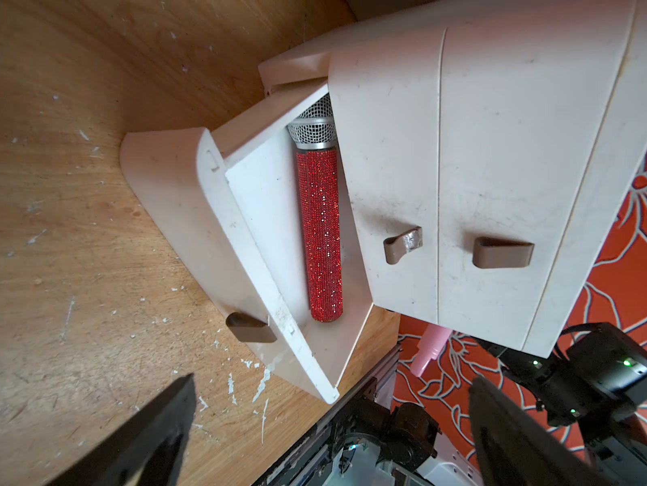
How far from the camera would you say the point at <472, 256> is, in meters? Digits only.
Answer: 0.214
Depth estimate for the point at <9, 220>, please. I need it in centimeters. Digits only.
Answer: 12.8
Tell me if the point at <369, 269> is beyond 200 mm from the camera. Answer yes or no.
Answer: Yes.
